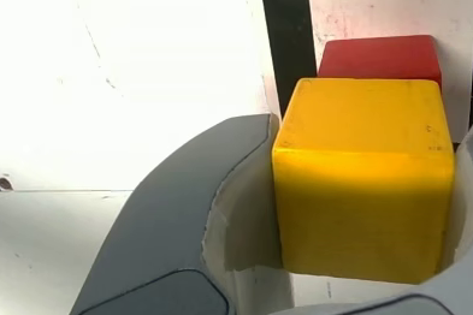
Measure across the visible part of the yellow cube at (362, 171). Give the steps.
Real size: about 5.3 cm
Edges: (359, 278), (366, 78)
Size in pixels = sqrt((366 - 359)^2 + (278 - 78)^2) = 200 px
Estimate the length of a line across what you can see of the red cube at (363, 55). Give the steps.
Real size: about 4.0 cm
Edges: (323, 53), (437, 60)
Size in pixels = sqrt((437 - 323)^2 + (60 - 53)^2) = 114 px
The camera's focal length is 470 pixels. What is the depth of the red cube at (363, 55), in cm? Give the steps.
Distance from the camera = focal length * real size / size in pixels = 470 * 4.0 / 114 = 16.5 cm
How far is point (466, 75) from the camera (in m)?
0.186
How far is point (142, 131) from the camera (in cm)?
22.6
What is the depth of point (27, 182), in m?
0.258
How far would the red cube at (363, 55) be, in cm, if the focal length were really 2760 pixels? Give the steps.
Distance from the camera = focal length * real size / size in pixels = 2760 * 4.0 / 114 = 96.8 cm
